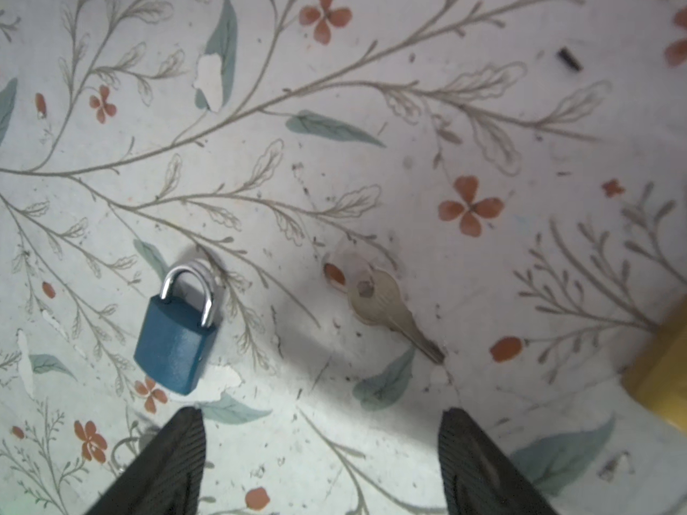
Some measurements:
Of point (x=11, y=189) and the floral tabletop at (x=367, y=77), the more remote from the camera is point (x=11, y=189).
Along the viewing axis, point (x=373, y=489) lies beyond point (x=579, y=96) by 38 millimetres.
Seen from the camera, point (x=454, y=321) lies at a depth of 102 millimetres.
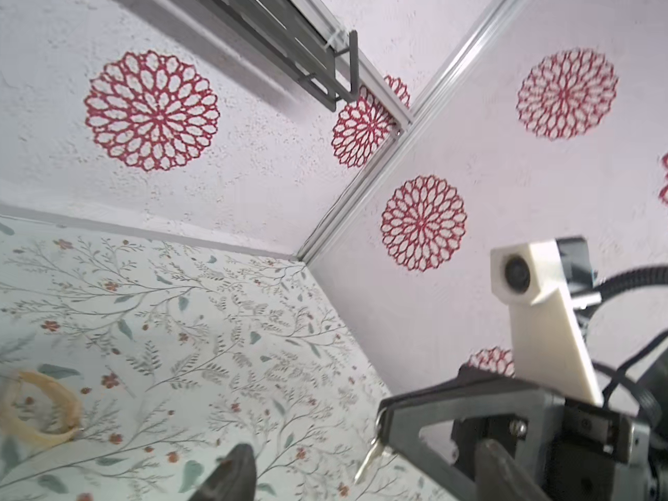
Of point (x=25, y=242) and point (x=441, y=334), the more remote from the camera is point (x=441, y=334).
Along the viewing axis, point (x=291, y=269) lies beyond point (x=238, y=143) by 201 millimetres.
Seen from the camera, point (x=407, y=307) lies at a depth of 783 millimetres.
